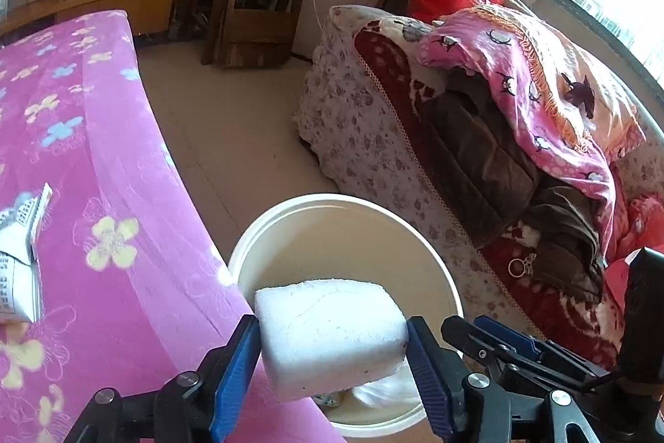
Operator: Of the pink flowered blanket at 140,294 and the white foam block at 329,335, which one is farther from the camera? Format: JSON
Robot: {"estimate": "pink flowered blanket"}
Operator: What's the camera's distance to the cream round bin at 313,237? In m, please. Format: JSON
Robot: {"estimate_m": 0.384}
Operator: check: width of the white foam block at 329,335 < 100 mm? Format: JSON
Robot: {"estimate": true}
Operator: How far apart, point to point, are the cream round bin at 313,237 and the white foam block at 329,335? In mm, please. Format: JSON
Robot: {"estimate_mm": 277}
